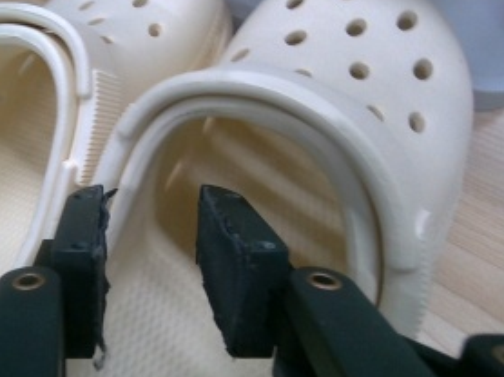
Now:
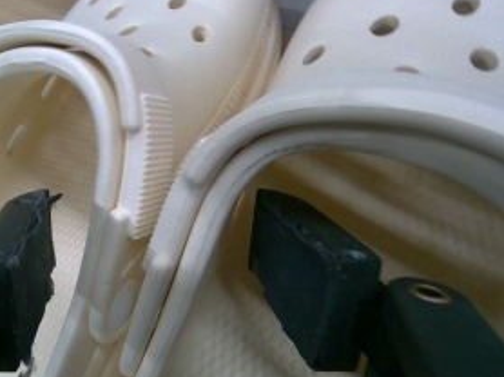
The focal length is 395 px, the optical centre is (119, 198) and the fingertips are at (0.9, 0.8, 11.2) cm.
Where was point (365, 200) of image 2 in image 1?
[279, 180]
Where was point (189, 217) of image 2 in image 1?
[120, 165]
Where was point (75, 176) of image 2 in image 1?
[42, 145]
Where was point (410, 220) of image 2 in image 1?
[311, 198]
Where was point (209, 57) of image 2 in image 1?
[160, 50]
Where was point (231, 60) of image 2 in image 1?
[179, 55]
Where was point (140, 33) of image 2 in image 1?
[106, 24]
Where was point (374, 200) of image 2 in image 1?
[286, 181]
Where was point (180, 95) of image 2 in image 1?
[130, 77]
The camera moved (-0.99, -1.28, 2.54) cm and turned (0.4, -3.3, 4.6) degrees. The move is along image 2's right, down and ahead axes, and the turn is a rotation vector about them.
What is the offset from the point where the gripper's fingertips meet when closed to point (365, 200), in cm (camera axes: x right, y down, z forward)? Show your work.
Same point in image 1: (279, 180)
Lens distortion: small
Corrected for the turn = (279, 180) rotated by (-0.4, 3.3, -4.6) degrees = (304, 168)
Parallax in x = 304 - 365 = -61 px
Pixels from centre = 304 - 119 = 185 px
Depth = (focal length * move right - pixels from centre * move ahead) / parallax = (395 * (-0.99) - 185 * 2.54) / (-61) = (-391.05 - 469.9) / (-61) = -860.95 / (-61) = 14.1 cm
Right of the camera = (x - centre x) * depth / focal length = (365 - 119) * 14.1 / 395 = 8.8 cm
Down from the camera = (y - centre y) * depth / focal length = (200 - 198) * 14.1 / 395 = 0.1 cm
Offset = (right, down, depth) - fingertips = (8.8, 0.1, 14.1) - (0.9, 0.8, 11.2) = (7.9, -0.7, 2.9) cm
Would closing now pinch that exact spot? no
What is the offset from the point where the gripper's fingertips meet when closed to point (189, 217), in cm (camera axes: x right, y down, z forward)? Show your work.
Same point in image 1: (120, 165)
Lens distortion: small
Corrected for the turn = (120, 165) rotated by (-0.4, 3.3, -4.6) degrees = (140, 167)
Parallax in y = 167 - 217 = -50 px
Pixels from centre = 167 - 198 = -31 px
Depth = (focal length * move down - pixels from centre * move ahead) / parallax = (395 * (-1.28) - (-31) * 2.54) / (-50) = (-505.6 - (-78.74)) / (-50) = -426.86 / (-50) = 8.5 cm
Right of the camera = (x - centre x) * depth / focal length = (189 - 119) * 8.5 / 395 = 1.5 cm
Down from the camera = (y - centre y) * depth / focal length = (217 - 198) * 8.5 / 395 = 0.4 cm
Offset = (right, down, depth) - fingertips = (1.5, 0.4, 8.5) - (0.9, 0.8, 11.2) = (0.6, -0.4, -2.7) cm
Would closing now pinch that exact spot? maybe
